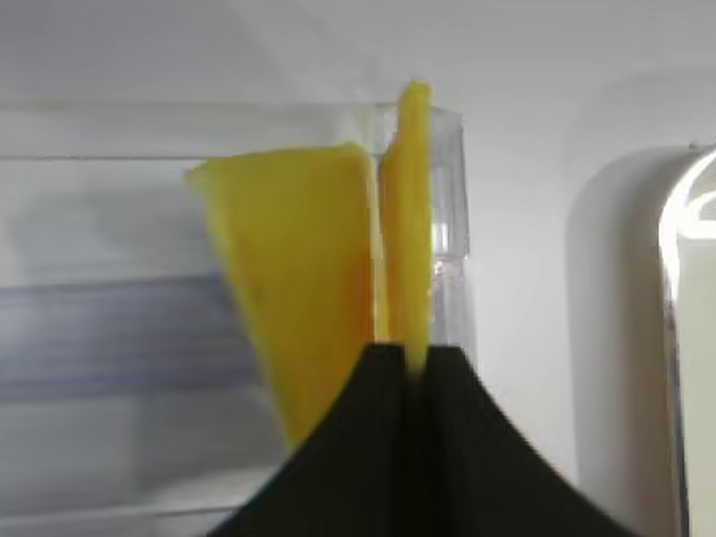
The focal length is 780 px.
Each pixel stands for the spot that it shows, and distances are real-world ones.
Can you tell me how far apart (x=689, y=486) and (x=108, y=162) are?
198mm

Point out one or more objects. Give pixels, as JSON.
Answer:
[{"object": "yellow-orange cheese slice", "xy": [413, 220]}]

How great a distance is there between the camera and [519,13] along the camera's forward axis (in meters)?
0.233

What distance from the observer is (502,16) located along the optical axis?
23.3 centimetres

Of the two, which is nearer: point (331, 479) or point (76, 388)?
point (331, 479)

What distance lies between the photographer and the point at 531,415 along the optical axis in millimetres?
235

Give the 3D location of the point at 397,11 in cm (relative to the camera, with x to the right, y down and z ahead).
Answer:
(1.2, -7.8, 23.4)

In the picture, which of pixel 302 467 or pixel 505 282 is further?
pixel 505 282

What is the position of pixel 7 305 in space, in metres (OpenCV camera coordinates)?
(-0.103, 0.011, 0.240)

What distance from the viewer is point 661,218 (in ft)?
0.739

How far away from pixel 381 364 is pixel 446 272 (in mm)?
129

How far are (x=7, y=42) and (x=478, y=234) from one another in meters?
0.152

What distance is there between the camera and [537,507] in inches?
2.91

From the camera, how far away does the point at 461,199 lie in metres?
0.234

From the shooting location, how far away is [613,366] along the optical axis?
233mm

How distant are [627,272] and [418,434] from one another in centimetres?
14.4

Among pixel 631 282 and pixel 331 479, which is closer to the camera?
pixel 331 479

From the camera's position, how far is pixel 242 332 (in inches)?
9.35
